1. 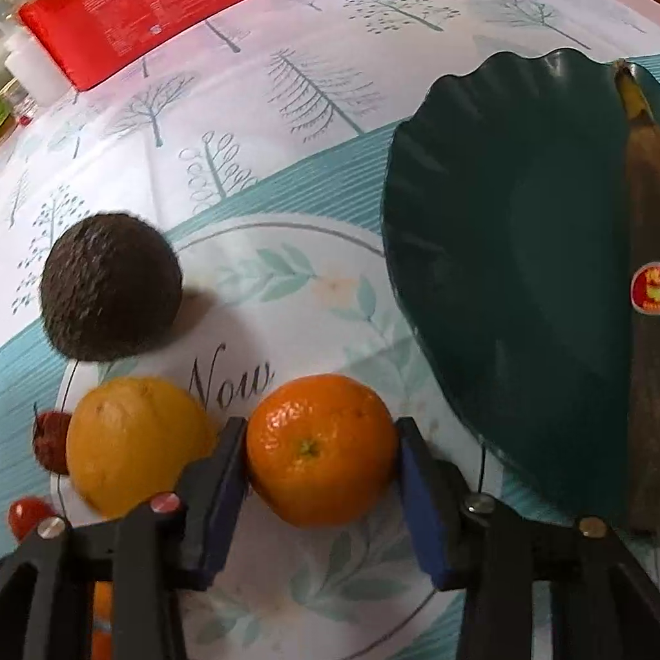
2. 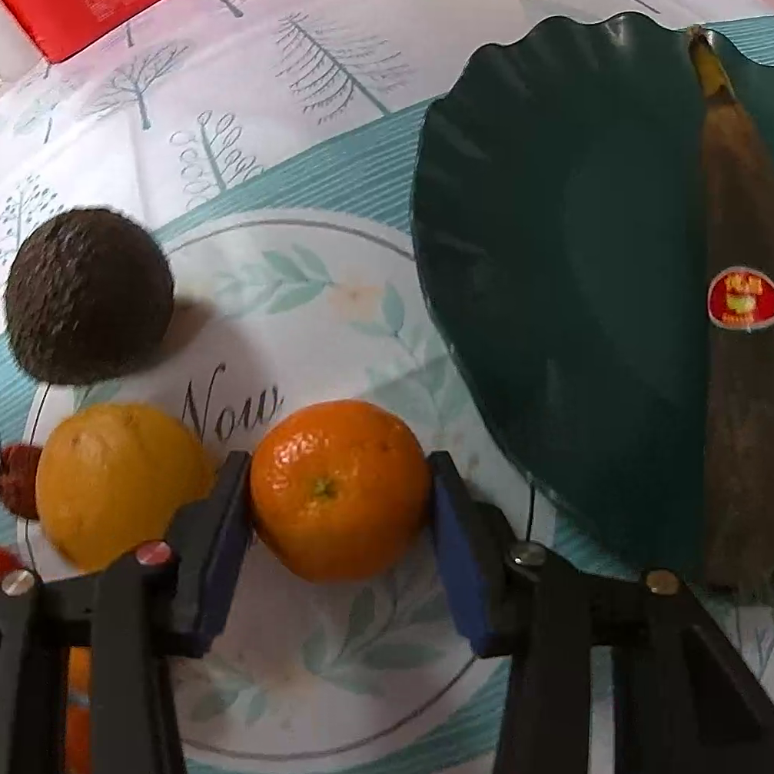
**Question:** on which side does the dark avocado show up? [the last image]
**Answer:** left

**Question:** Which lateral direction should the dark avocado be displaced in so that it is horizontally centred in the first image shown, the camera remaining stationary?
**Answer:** right

